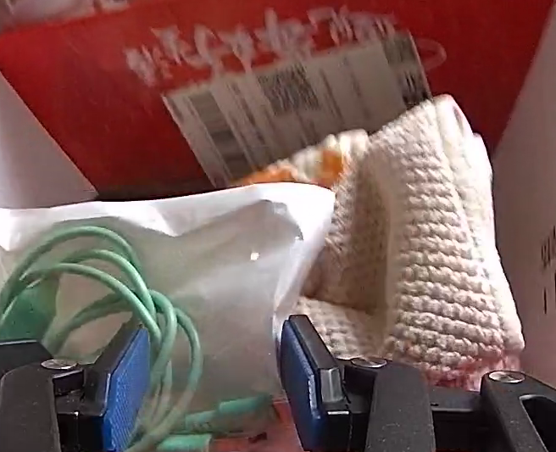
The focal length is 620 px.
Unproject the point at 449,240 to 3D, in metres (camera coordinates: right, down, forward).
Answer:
(0.042, 0.004, 0.152)

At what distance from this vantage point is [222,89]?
0.30m

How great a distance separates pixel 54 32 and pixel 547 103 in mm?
236

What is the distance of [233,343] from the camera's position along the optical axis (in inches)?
6.07

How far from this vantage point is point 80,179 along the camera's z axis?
37.1 centimetres

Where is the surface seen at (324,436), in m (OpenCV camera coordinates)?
(0.008, 0.033, 0.097)

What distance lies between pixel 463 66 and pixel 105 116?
19.0cm

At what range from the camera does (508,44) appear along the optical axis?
24.8cm

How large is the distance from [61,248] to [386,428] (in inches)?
5.18

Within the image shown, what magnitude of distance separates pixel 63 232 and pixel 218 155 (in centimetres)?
15.7

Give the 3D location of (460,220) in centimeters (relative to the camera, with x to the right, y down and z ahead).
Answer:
(4.6, -0.1, 15.4)

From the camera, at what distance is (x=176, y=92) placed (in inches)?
12.22

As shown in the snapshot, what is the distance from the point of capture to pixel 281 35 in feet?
0.90

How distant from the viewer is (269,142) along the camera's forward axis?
0.32 meters

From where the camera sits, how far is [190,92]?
0.31m

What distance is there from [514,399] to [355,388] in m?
0.03

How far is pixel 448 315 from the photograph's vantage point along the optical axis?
146 millimetres
